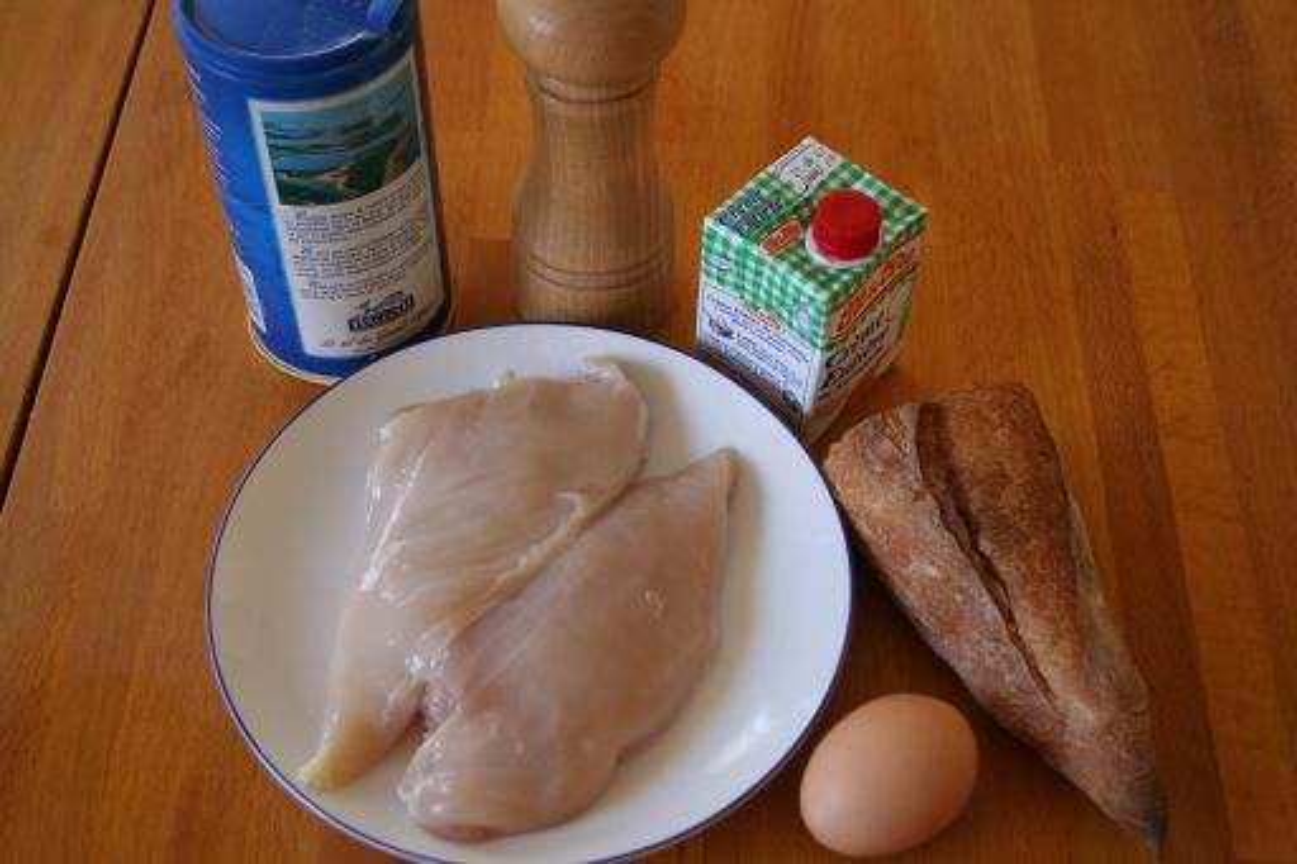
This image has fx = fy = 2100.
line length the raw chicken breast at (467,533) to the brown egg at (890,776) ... 163 mm
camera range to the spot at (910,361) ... 798 mm
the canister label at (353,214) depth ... 709 mm
